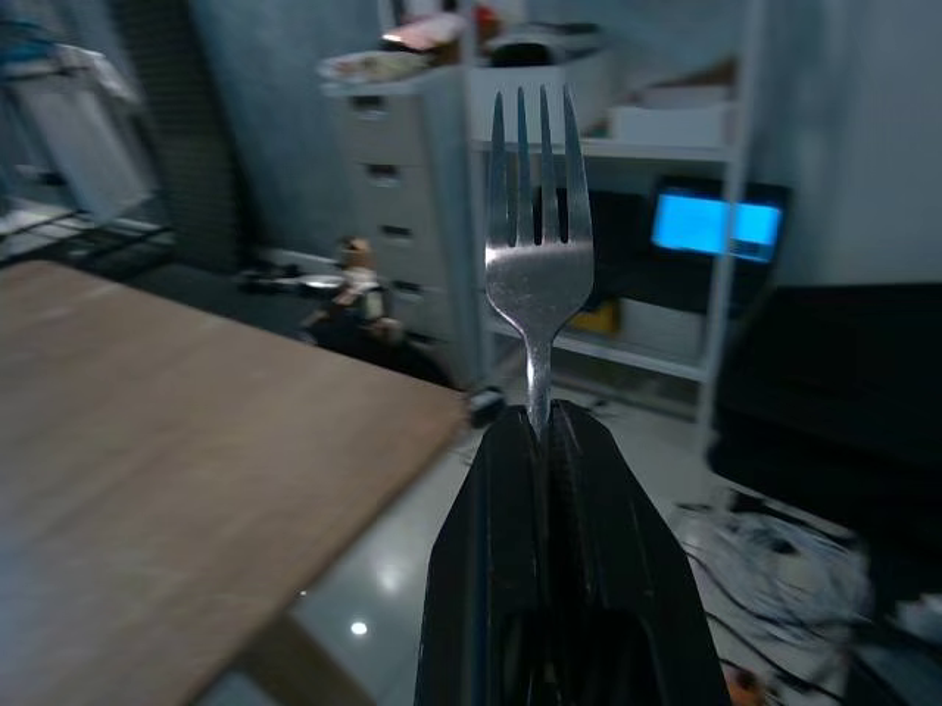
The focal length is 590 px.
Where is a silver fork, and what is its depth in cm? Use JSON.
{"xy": [537, 278], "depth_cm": 12.0}
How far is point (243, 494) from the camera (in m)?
0.34
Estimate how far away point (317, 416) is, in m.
0.39
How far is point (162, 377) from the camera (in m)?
0.46
